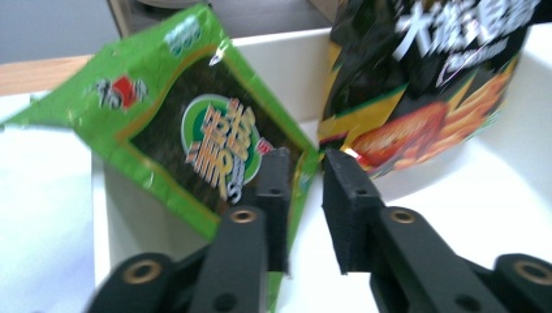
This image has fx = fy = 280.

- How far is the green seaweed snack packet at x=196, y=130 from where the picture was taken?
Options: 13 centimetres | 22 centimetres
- 13 centimetres
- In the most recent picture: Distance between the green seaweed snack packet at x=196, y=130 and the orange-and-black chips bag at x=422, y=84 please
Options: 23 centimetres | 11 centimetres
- 11 centimetres
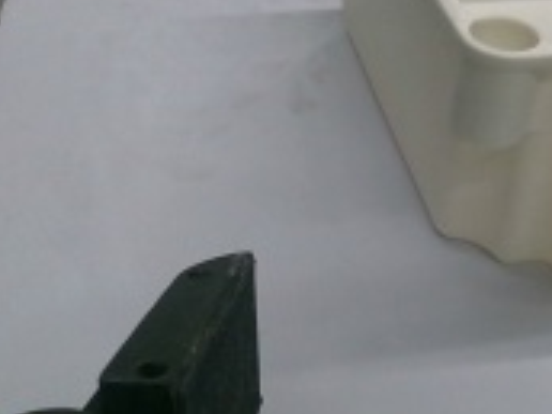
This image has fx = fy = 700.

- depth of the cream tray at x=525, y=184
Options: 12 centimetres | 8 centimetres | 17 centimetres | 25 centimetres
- 17 centimetres
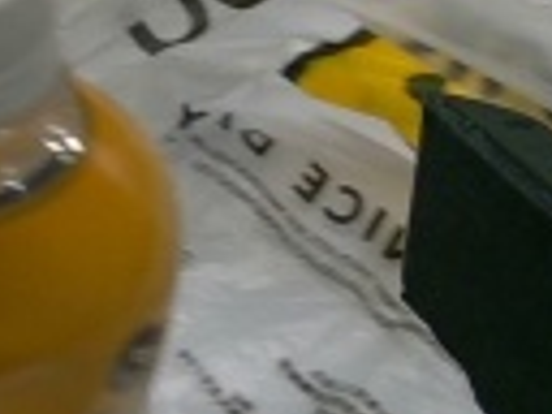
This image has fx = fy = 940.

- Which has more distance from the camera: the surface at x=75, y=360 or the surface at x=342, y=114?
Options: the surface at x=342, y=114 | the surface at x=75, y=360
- the surface at x=342, y=114
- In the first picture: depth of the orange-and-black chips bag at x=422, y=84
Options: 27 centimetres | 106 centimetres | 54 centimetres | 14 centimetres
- 14 centimetres
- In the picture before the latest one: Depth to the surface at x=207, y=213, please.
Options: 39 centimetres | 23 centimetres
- 23 centimetres
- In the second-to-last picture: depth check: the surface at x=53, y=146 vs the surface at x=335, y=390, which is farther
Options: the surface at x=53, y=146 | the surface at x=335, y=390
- the surface at x=53, y=146
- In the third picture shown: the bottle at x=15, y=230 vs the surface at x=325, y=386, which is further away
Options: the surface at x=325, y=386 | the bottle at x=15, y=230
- the surface at x=325, y=386
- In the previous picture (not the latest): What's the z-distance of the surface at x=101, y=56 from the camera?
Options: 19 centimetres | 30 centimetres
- 30 centimetres
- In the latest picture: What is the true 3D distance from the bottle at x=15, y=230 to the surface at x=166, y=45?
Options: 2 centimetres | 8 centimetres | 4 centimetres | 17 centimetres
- 17 centimetres
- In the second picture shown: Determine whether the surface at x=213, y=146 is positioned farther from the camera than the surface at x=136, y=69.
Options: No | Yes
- No
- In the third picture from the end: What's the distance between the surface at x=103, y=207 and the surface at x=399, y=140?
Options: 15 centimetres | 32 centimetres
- 15 centimetres
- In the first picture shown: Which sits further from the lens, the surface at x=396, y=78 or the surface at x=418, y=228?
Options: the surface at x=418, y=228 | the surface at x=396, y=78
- the surface at x=396, y=78
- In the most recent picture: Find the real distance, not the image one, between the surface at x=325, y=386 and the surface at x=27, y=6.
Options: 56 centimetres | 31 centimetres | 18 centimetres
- 18 centimetres
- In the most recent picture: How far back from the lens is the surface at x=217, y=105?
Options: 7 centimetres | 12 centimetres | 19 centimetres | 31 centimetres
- 31 centimetres
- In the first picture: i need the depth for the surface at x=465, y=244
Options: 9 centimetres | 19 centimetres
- 19 centimetres
